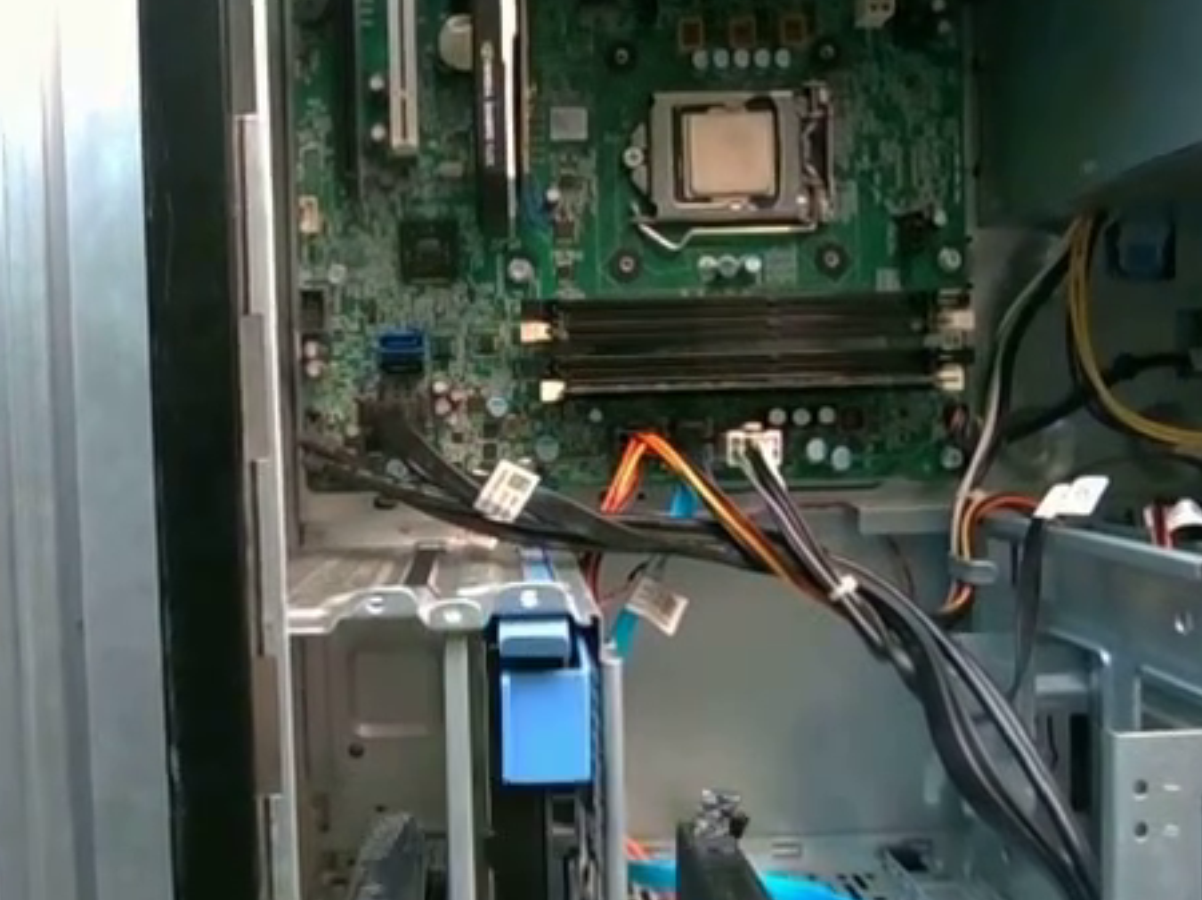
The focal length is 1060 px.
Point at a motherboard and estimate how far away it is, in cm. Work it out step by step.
Position in the image: (629, 84)
Edges: (292, 155), (962, 144)
Apparent size = sqrt((962 - 292)^2 + (155 - 144)^2) = 670 px
True size: about 24.3 cm
Depth = focal length * true size / apparent size = 1060 * 24.3 / 670 = 38.4 cm
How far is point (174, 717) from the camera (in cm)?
22.9
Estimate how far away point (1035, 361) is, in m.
0.392
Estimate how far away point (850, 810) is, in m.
0.412
